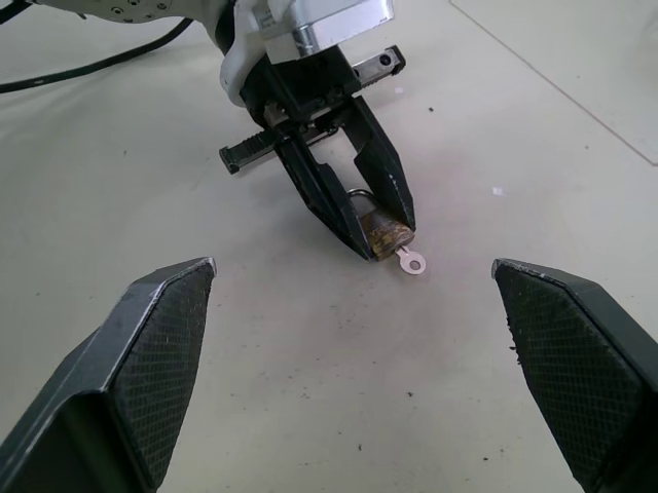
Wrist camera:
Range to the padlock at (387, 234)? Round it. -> Approximately 20 centimeters
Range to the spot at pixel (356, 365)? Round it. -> Approximately 18 centimeters
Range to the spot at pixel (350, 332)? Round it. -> Approximately 19 centimeters
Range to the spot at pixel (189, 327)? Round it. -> Approximately 8 centimeters
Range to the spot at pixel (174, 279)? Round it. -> Approximately 8 centimeters
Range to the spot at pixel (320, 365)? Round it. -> Approximately 18 centimeters
